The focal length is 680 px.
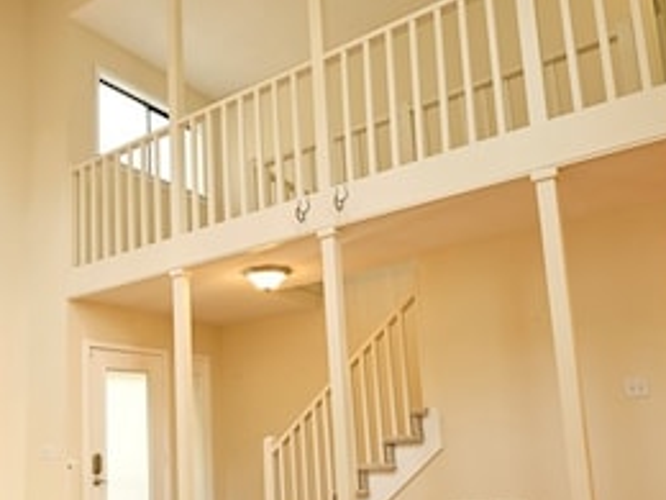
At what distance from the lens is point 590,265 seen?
4.61 metres

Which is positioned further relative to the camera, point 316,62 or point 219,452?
point 219,452

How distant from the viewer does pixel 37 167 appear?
6.00 meters

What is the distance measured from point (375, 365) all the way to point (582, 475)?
225 centimetres

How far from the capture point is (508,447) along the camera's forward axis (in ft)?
15.1

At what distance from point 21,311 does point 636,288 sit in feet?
15.5

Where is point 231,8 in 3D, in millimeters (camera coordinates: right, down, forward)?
(-956, -2095, 6307)

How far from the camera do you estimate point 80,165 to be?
5.75 metres

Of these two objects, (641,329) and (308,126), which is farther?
(308,126)

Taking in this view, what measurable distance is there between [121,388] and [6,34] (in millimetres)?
3369

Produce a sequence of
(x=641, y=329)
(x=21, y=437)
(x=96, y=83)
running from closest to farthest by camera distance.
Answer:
1. (x=641, y=329)
2. (x=21, y=437)
3. (x=96, y=83)

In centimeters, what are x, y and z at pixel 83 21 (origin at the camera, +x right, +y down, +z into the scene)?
(-234, -206, 631)

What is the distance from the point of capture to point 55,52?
20.2ft

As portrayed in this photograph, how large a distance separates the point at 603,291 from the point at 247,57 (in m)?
4.32

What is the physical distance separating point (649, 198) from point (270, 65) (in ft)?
14.0

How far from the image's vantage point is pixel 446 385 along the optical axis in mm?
4860

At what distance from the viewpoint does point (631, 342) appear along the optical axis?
4.39 metres

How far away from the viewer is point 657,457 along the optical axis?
13.7 ft

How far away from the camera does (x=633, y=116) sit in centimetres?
352

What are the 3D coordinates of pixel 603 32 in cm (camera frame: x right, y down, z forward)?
(125, -101, 364)

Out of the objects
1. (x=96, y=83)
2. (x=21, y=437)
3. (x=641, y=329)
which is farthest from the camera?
(x=96, y=83)

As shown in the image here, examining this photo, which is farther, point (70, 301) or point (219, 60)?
point (219, 60)

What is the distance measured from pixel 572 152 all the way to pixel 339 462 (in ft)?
6.56
